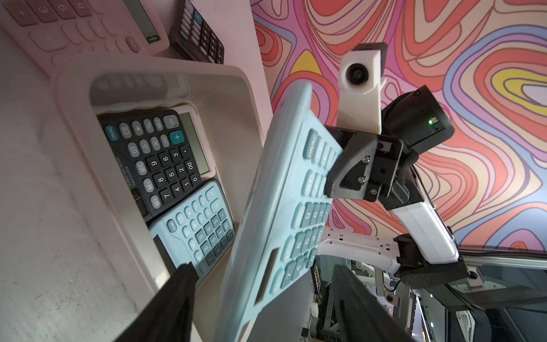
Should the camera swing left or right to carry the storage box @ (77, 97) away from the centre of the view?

Right

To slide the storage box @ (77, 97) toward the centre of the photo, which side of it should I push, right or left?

Left

